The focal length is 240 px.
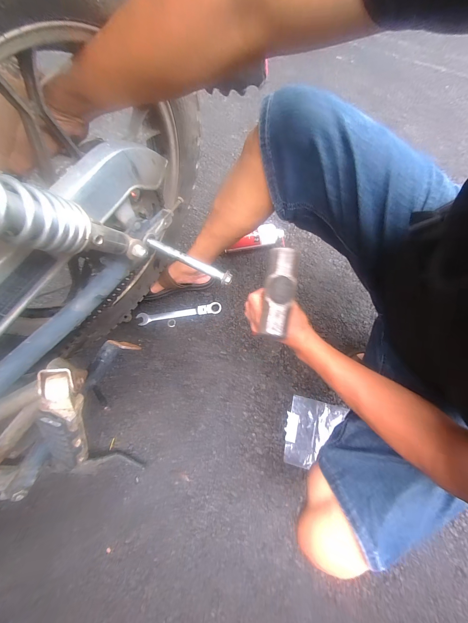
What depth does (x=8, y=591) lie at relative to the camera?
0.532m

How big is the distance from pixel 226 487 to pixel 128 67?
752 mm

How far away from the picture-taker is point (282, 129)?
32.6 cm

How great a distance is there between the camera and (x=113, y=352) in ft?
1.077

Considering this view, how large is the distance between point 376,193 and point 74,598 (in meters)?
0.990

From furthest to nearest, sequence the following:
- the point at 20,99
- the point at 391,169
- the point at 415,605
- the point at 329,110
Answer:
the point at 415,605, the point at 391,169, the point at 329,110, the point at 20,99

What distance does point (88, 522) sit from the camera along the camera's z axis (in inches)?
22.01

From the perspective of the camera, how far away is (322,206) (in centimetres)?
38.9

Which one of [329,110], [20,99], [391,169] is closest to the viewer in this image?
[20,99]

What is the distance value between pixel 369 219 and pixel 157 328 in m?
0.568

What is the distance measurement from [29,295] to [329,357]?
0.401m

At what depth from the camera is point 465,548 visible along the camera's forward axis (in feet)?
1.751

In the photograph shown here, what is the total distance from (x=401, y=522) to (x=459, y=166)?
1157 millimetres

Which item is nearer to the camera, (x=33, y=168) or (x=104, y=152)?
(x=104, y=152)

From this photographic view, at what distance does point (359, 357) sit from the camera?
62.6 centimetres

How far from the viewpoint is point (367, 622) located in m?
0.498

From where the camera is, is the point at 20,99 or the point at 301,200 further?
the point at 301,200

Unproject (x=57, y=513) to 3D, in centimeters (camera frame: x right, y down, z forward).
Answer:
(-41.4, 47.3, 56.4)

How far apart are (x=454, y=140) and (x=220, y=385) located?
1239 mm

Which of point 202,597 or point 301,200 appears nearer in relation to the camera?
point 301,200

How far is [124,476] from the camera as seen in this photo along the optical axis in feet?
1.899

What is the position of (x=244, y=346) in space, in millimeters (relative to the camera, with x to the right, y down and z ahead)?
(30, 98, 683)

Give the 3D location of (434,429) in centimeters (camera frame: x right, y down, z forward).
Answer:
(23.8, 14.1, 28.6)
